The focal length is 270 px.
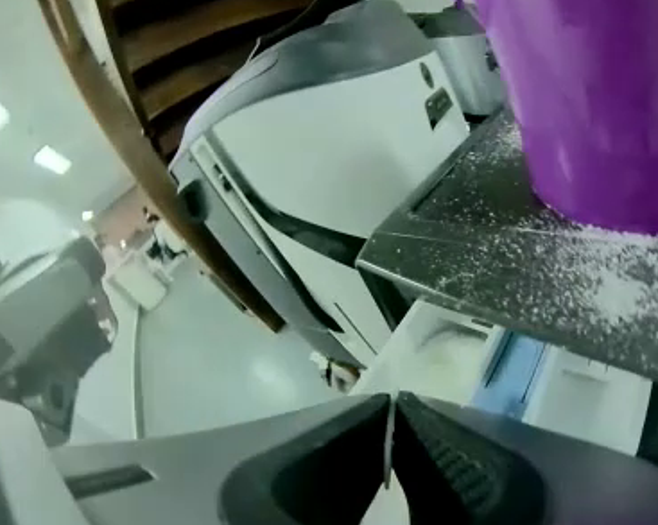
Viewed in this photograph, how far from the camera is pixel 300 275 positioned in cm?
59.2

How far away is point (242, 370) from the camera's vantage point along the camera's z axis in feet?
4.79

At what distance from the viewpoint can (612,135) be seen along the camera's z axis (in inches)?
2.72

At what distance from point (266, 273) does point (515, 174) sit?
1.987 ft

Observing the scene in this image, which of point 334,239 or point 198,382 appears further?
point 198,382

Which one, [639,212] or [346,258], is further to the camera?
[346,258]

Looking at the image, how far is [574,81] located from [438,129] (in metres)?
0.41

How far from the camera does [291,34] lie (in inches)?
17.38

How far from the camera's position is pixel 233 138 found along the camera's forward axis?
0.43m

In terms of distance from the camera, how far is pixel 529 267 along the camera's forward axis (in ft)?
0.36

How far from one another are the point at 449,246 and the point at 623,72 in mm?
126

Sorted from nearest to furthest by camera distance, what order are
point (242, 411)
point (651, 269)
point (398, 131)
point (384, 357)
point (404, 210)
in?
point (651, 269), point (384, 357), point (404, 210), point (398, 131), point (242, 411)

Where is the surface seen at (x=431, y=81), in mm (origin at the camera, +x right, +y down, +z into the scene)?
(175, -345, 428)

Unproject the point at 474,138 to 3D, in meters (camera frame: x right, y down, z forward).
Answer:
(0.154, -0.139, 0.253)

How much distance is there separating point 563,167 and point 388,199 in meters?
0.31

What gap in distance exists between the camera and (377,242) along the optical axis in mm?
199

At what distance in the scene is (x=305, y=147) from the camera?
391 millimetres
